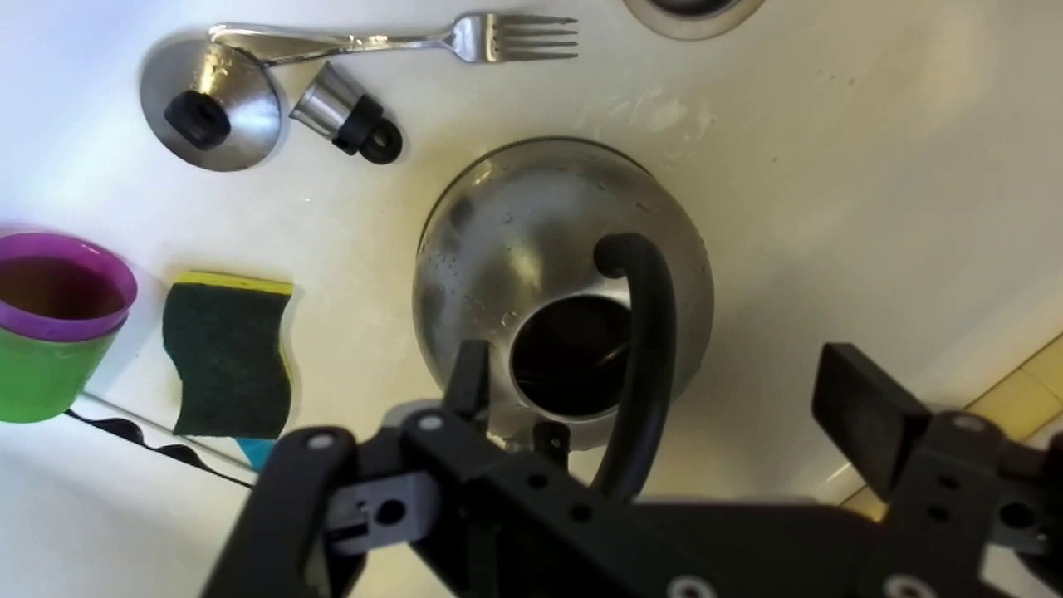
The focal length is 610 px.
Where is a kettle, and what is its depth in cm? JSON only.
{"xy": [555, 223], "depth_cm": 31.4}
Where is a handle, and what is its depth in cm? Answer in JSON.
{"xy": [629, 256], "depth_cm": 26.1}
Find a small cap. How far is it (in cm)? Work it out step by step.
Pixel: (208, 94)
Edge pixels: (210, 42), (210, 169)
Size in pixels = 169 - 42 = 127 px
True size: about 7.2 cm
Depth = focal length * true size / size in pixels = 610 * 7.2 / 127 = 34.6 cm
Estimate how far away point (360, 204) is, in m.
0.403
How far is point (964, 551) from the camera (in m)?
0.076
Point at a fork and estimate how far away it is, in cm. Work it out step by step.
Pixel: (488, 36)
Edge pixels: (212, 40), (573, 36)
Size in pixels = sqrt((573 - 212)^2 + (40 - 36)^2) = 361 px
True size: about 20.9 cm
Depth = focal length * true size / size in pixels = 610 * 20.9 / 361 = 35.3 cm
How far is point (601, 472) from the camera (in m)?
0.231
